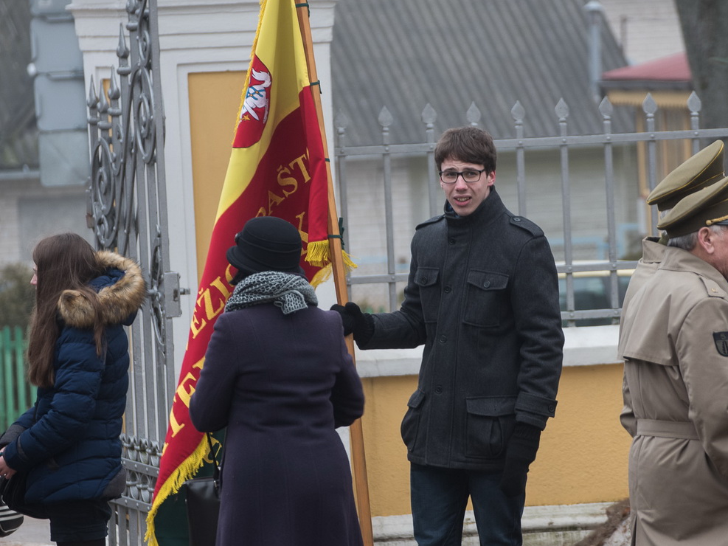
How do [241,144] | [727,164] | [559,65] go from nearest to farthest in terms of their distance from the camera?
[241,144] < [727,164] < [559,65]

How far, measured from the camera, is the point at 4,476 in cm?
1120

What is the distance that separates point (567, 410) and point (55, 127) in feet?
11.1

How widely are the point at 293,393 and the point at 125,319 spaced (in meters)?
2.11

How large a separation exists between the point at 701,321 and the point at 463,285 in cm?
242

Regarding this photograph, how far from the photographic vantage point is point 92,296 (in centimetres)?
1098

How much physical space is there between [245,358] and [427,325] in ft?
6.88

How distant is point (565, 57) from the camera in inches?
2817

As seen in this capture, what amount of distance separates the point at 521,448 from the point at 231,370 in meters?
1.72

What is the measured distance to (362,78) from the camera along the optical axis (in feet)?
220

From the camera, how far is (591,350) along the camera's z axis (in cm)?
1554

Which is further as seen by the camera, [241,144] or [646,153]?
[646,153]

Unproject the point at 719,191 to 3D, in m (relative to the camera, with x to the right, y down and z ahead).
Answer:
(1.03, -0.24, 8.87)

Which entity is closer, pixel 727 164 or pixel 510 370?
pixel 510 370

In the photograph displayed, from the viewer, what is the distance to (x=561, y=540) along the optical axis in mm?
15916

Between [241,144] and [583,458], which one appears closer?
[241,144]

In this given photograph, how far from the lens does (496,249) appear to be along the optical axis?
10829mm

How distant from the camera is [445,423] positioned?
35.0ft

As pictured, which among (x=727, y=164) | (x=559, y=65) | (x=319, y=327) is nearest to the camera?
(x=319, y=327)

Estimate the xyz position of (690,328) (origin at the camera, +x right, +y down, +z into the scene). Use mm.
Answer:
(913, 155, 8517)

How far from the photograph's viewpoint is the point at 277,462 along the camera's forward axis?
908cm

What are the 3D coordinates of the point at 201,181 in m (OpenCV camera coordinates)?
(-0.79, -0.44, 14.96)

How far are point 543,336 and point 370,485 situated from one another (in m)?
4.90
